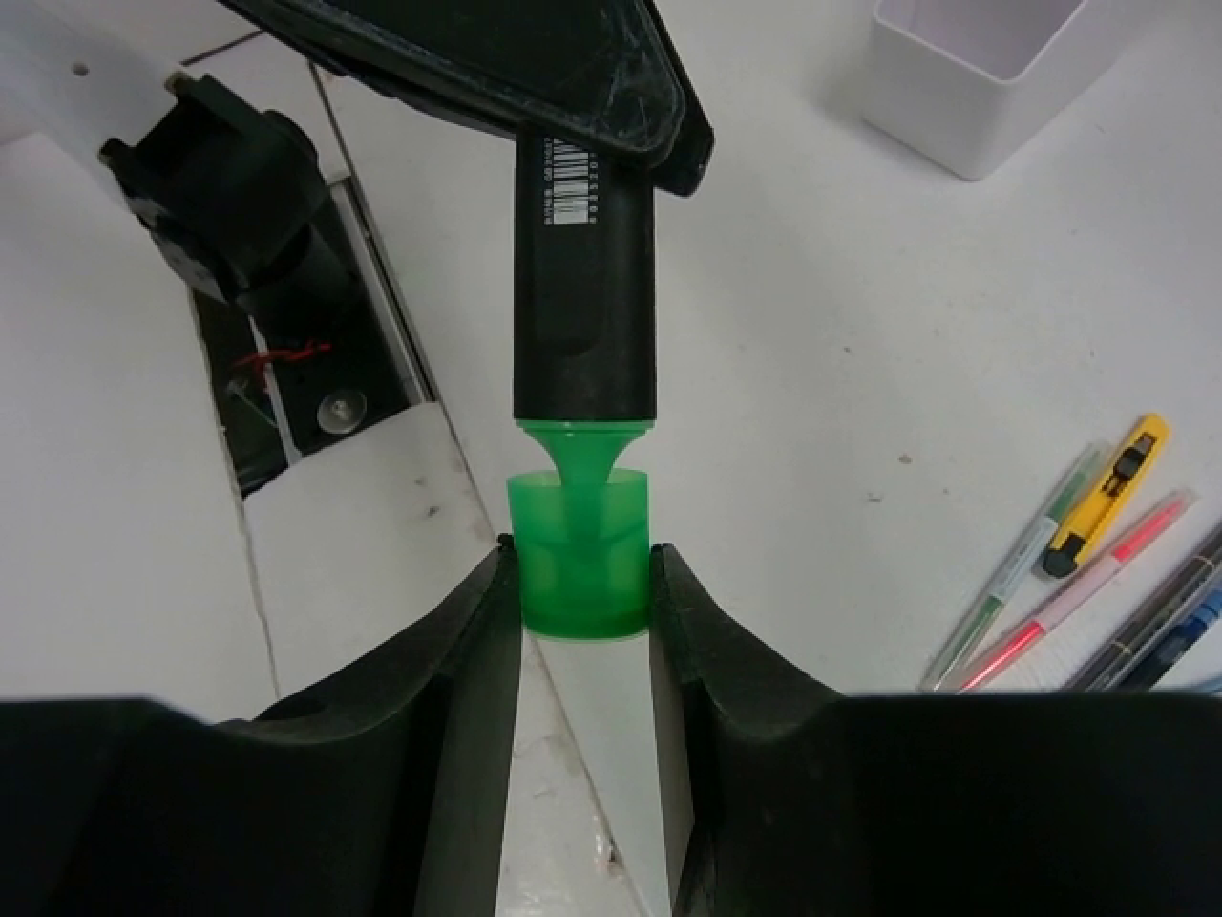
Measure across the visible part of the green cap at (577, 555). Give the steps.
Actual size: about 3.8 cm
Edge pixels: (577, 639), (579, 425)
Size in pixels = sqrt((579 - 577)^2 + (639 - 425)^2) = 214 px
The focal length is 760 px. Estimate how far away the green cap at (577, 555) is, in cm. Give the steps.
Depth = focal length * actual size / size in pixels = 760 * 3.8 / 214 = 13.5 cm
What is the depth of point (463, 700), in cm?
8.4
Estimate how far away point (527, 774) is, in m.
0.347
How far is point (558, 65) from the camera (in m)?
0.124
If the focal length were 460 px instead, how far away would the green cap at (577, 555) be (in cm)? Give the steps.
Depth = focal length * actual size / size in pixels = 460 * 3.8 / 214 = 8.2 cm
